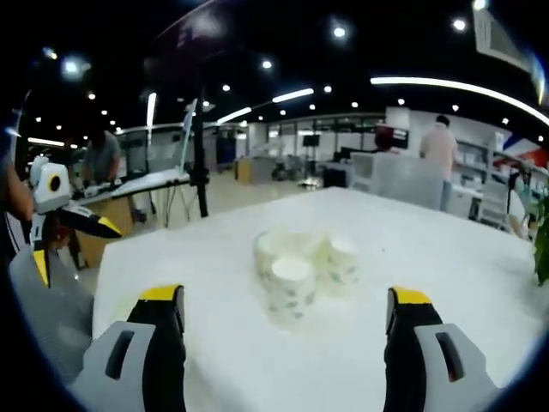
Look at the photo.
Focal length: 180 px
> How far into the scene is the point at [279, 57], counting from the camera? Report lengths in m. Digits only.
2.51
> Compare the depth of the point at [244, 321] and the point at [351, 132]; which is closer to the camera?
point at [244, 321]
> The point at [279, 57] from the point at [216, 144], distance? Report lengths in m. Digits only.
3.54
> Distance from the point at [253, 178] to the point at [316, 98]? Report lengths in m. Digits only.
3.18
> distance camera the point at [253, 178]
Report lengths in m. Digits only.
5.27
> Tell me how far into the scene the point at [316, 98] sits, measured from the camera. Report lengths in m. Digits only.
4.80
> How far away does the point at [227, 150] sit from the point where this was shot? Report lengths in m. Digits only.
5.40
